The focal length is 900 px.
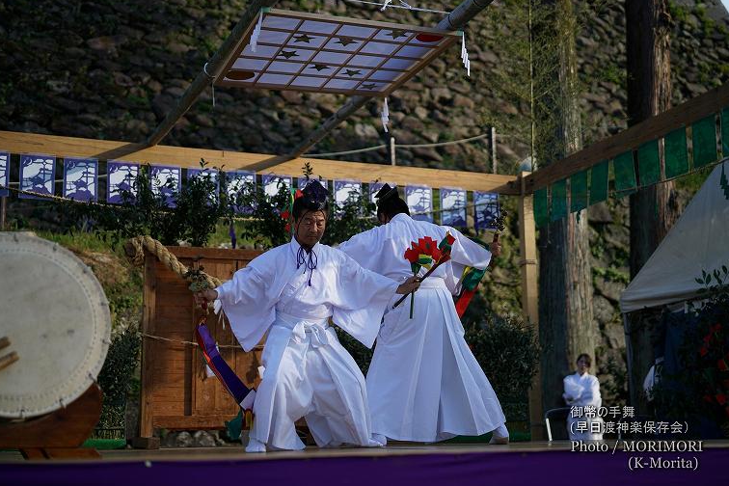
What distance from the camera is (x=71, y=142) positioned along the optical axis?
7.89 meters

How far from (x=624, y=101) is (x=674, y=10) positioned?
232 centimetres

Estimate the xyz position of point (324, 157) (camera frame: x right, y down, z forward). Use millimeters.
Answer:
(-620, -1323, 13974)

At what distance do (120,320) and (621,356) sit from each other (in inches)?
304

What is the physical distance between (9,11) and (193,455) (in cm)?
1150

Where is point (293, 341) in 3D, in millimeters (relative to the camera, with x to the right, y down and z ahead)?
(-392, 547, 4991)

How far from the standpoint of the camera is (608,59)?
1687cm

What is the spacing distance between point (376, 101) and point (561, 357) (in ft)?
19.4

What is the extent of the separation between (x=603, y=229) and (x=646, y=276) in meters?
7.52

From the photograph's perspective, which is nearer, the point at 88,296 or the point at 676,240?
the point at 88,296

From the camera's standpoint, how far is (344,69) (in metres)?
7.63

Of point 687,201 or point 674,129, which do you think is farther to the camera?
point 687,201

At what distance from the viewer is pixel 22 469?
9.23 feet

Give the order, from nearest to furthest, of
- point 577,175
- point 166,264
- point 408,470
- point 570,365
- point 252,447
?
point 408,470, point 252,447, point 166,264, point 577,175, point 570,365

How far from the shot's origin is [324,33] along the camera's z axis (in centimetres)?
671

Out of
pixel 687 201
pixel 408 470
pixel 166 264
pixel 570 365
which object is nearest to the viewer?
pixel 408 470

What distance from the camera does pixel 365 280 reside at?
5427 millimetres

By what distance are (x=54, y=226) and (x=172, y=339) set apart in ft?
20.0

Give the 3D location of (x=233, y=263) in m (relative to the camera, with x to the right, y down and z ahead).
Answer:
(-1.04, 0.17, 7.19)

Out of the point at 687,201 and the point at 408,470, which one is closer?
the point at 408,470

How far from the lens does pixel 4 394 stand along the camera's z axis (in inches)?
133

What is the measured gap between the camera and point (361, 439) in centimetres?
505

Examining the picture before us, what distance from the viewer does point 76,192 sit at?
7.85 meters
